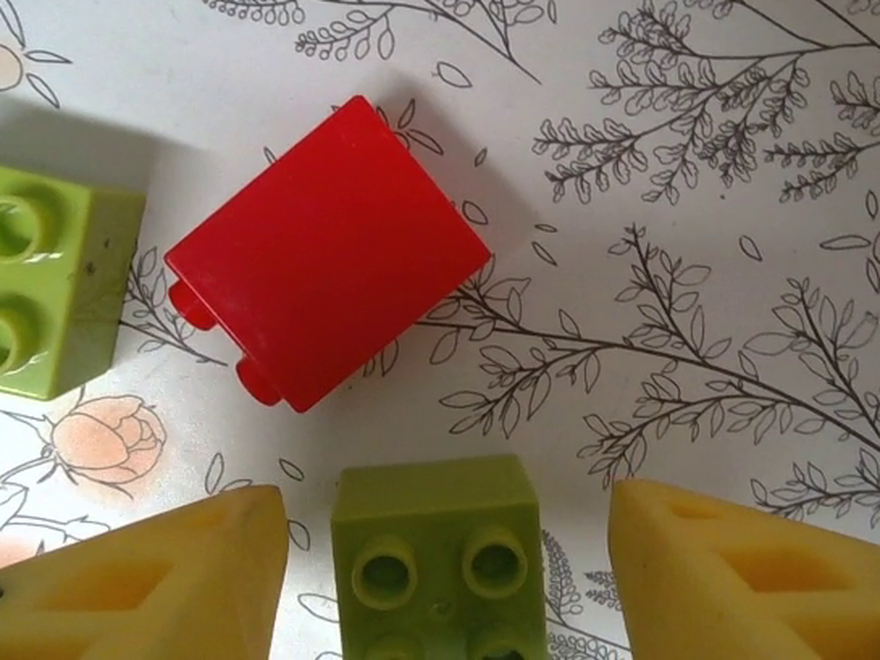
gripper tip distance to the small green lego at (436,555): 0.7 cm
